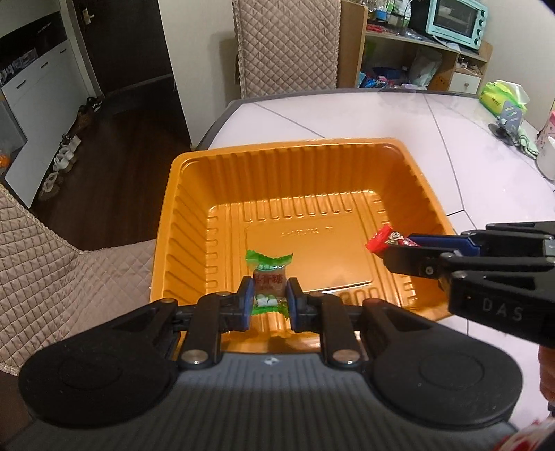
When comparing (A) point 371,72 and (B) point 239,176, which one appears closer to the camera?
(B) point 239,176

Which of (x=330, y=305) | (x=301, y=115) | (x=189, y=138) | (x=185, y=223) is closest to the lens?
(x=330, y=305)

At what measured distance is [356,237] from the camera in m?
0.283

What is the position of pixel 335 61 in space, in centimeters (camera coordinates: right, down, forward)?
(28.2, -69.2, 95.4)

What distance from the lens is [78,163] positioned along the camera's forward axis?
1589 mm

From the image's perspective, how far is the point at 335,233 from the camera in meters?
0.287

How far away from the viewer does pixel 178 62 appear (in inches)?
41.20

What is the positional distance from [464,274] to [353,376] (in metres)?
0.078

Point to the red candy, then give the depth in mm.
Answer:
[381, 239], 169 mm

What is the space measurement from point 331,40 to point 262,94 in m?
0.391

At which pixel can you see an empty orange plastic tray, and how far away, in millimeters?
[194, 207], 276 millimeters

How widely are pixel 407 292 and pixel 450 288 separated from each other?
16.4 centimetres

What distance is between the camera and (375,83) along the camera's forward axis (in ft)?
3.197

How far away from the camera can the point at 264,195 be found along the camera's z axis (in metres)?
0.313

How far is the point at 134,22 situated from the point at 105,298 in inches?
101.72

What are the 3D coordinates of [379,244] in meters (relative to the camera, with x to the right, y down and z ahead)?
(0.075, 0.017, 0.168)

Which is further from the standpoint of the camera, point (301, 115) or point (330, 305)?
point (301, 115)

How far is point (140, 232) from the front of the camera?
1.194 meters

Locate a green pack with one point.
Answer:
[502,95]

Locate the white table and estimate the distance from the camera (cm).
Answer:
[468, 166], 36.1 cm

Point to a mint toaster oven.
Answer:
(454, 17)

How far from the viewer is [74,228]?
1.228 meters

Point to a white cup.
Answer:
[547, 160]
